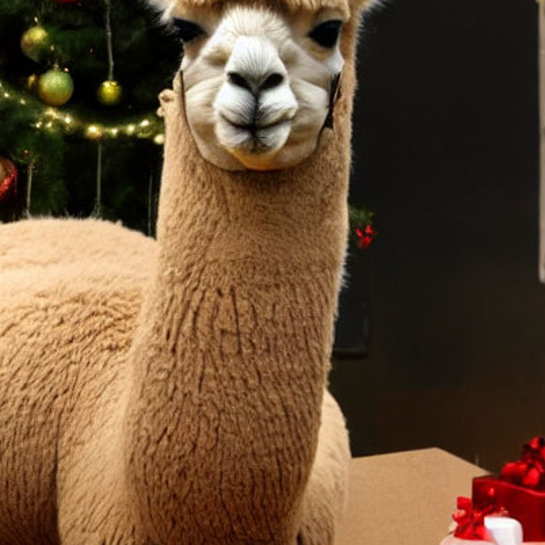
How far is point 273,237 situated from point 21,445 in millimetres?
493

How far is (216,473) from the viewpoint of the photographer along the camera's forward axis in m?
1.46

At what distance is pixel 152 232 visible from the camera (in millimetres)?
3320

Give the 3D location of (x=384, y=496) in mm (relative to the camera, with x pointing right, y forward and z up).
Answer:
(214, 2688, -427)

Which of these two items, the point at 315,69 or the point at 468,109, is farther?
the point at 468,109

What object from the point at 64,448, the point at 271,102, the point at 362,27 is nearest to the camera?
the point at 271,102

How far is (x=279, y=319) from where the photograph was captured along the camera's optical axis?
1442mm

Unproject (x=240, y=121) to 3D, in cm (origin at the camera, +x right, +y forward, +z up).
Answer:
(-3, 132, 14)

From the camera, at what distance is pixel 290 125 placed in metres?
1.35

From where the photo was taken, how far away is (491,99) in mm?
3718

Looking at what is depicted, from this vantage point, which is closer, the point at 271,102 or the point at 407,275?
the point at 271,102

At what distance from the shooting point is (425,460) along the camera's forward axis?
289 centimetres

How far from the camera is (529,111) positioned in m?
3.81

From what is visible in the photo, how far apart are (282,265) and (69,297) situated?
0.48 m

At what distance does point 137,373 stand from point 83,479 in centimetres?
20

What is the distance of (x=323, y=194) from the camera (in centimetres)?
145

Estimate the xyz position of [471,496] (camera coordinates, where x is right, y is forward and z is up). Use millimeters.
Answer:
(443, 3141, -500)

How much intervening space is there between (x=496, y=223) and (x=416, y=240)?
276 millimetres

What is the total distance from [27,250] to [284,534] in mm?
700

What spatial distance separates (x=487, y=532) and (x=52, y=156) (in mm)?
1248

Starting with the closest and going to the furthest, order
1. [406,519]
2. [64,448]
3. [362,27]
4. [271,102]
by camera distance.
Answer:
[271,102] → [64,448] → [406,519] → [362,27]

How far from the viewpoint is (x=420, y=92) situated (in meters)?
3.61
